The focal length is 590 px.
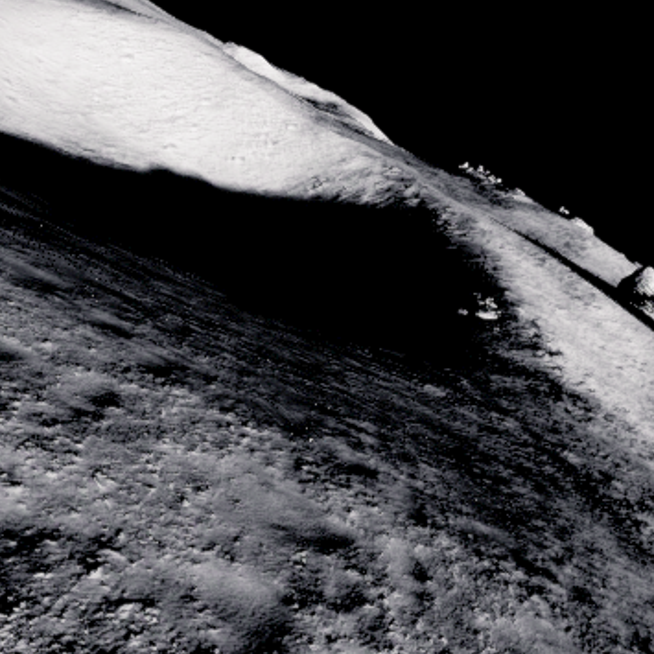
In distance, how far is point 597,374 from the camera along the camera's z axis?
5108 centimetres

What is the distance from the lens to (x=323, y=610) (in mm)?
5807

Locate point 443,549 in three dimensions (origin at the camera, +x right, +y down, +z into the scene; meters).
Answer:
(1.60, 2.92, 8.16)

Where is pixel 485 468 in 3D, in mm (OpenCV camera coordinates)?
(3741, 3216, 13837)

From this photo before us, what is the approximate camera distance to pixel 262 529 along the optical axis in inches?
251

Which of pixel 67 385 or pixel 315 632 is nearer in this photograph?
pixel 315 632

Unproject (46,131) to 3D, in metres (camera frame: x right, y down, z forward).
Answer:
(-32.25, -23.16, 70.42)

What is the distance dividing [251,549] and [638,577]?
10272 millimetres

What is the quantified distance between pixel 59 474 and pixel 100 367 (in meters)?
2.10

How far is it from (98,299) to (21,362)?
3084 millimetres

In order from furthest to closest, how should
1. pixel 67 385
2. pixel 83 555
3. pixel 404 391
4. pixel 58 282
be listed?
pixel 404 391, pixel 58 282, pixel 67 385, pixel 83 555

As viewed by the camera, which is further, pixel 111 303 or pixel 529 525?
pixel 529 525

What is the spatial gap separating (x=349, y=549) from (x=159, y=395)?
2893mm

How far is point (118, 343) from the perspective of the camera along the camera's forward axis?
325 inches

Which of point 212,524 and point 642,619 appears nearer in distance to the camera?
point 212,524

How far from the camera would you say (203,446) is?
7117 millimetres

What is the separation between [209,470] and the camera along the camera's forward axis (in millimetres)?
6761

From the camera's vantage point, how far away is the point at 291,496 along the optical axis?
7233mm

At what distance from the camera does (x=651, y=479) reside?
26820 mm

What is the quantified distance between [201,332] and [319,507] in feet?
16.4

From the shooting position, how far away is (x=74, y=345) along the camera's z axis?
7522 millimetres

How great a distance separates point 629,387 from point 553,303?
1318 centimetres

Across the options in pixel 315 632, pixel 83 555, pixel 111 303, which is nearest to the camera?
pixel 83 555
